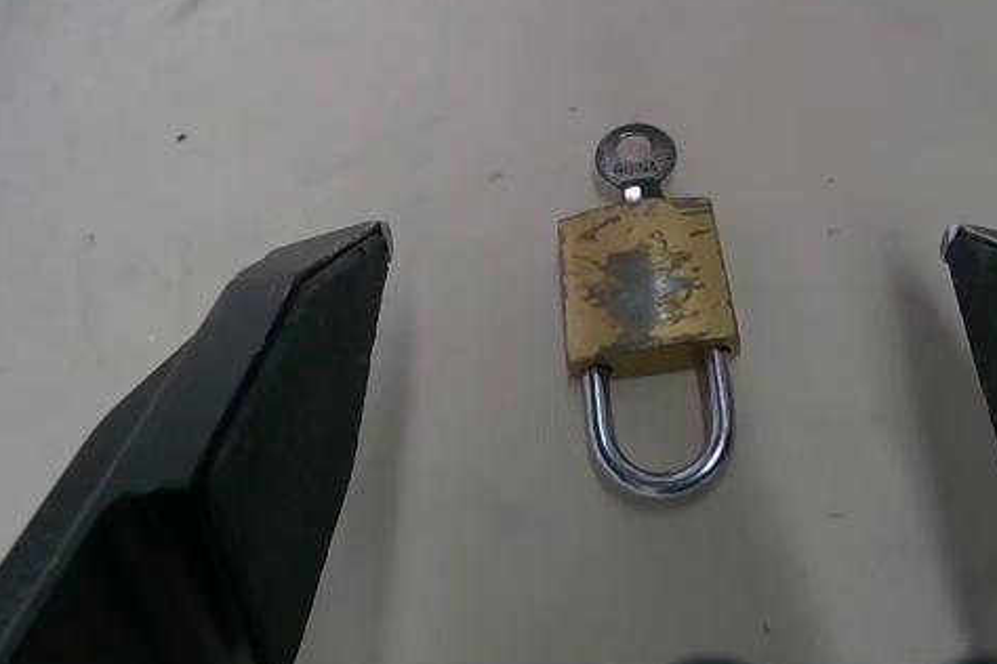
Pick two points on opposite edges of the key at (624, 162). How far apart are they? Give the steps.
Real size ≈ 1.2 cm
Edges: (596, 162), (674, 162)
Size in the image = 674 − 596 = 78 px
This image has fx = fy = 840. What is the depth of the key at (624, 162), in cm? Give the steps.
Depth = focal length × real size / size in the image = 840 × 1.2 / 78 = 12.9 cm
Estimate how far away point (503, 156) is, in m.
0.134
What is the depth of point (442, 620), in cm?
9.6
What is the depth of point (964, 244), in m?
0.099
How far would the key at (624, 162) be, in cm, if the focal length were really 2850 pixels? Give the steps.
Depth = focal length × real size / size in the image = 2850 × 1.2 / 78 = 43.8 cm
